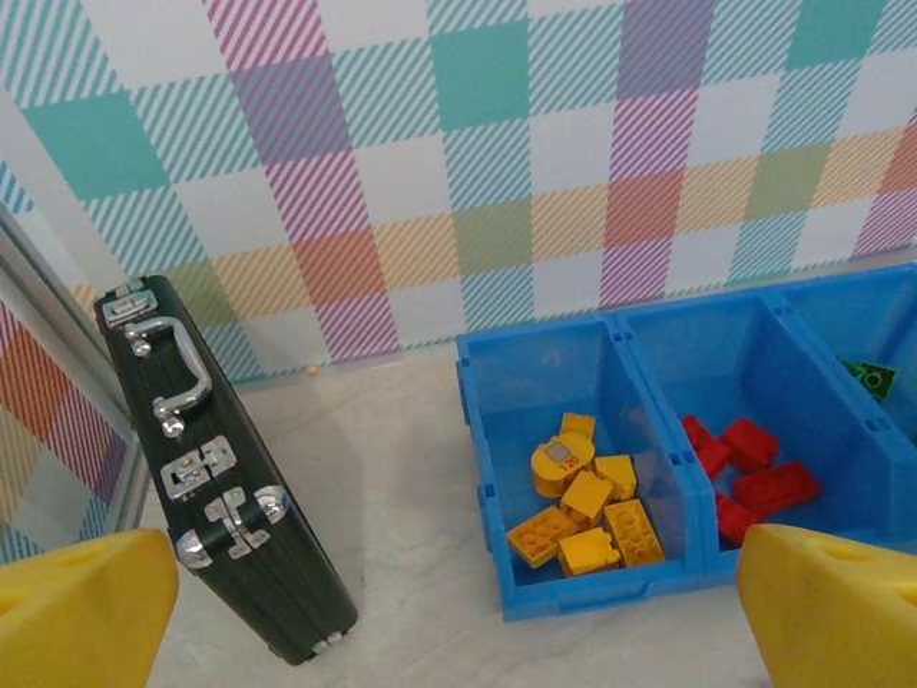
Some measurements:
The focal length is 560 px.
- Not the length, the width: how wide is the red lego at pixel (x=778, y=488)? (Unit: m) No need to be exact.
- 0.03 meters.
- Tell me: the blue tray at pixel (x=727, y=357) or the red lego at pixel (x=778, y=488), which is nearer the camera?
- The red lego.
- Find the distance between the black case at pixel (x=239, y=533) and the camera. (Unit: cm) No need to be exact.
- 31 centimeters.
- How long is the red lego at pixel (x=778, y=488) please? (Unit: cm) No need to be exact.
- 7 centimeters.
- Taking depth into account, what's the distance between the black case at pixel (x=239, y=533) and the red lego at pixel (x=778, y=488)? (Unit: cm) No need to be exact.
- 44 centimeters.
